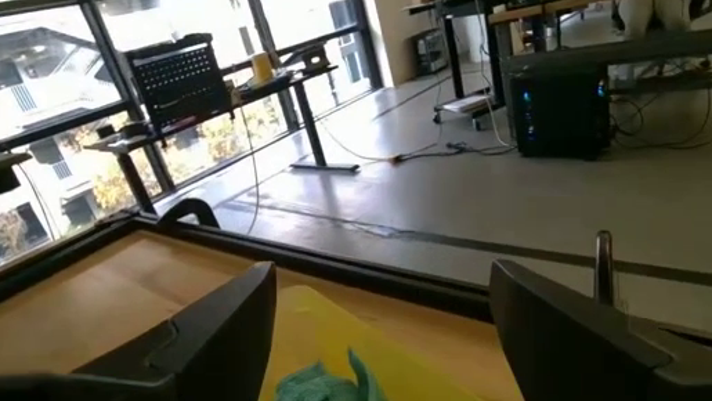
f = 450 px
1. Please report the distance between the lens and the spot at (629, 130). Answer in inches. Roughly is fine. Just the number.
110
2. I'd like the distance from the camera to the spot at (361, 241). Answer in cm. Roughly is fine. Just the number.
229
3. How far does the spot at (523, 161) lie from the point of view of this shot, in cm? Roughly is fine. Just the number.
275
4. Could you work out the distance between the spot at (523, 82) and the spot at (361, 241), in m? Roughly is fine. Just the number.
1.51
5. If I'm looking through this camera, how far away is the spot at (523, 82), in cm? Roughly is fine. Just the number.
286
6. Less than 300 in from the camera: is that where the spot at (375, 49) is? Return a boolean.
true
